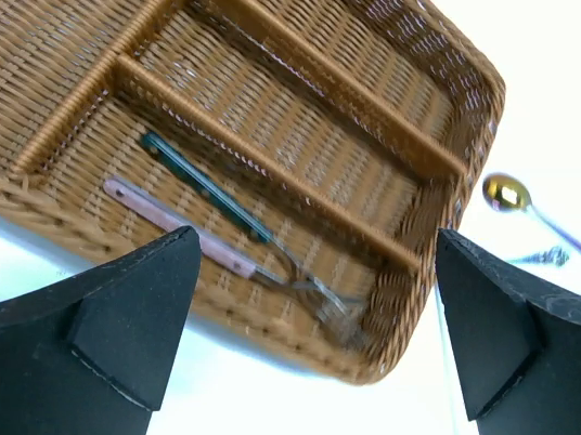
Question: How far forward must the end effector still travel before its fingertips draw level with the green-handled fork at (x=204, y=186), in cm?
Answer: 11.3 centimeters

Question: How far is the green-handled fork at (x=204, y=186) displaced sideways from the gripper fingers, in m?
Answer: left 0.086 meters

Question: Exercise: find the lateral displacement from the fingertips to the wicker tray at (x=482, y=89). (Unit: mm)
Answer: right 140 millimeters

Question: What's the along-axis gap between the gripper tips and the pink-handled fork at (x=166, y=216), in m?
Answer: 0.087 meters

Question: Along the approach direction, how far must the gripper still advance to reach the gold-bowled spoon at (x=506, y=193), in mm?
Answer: 200 millimeters

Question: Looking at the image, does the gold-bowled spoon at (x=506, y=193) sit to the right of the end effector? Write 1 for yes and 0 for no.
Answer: 1

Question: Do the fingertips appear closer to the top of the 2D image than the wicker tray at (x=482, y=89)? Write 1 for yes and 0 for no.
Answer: 0

